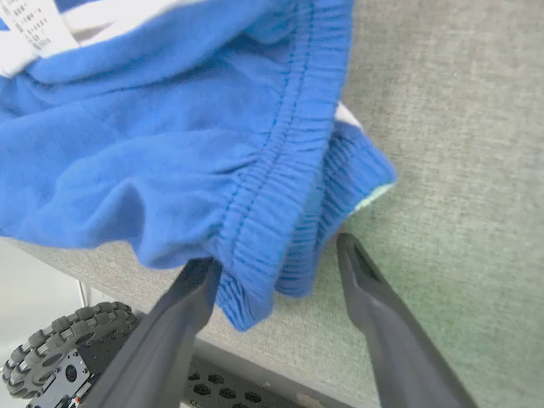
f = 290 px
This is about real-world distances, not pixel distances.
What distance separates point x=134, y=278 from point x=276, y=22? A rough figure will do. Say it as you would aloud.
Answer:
five inches
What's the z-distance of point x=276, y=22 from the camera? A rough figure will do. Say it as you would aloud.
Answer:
four inches
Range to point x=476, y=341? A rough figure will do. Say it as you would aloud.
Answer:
three inches
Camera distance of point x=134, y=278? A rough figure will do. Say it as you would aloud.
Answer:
six inches
